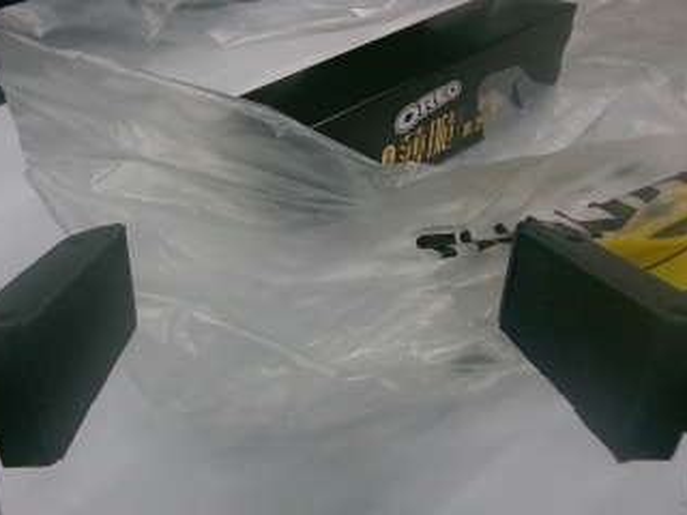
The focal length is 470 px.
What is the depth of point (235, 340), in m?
0.131
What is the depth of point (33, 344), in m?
0.067
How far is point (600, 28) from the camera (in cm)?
27.1
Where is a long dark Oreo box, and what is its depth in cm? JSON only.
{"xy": [387, 97], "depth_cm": 19.4}
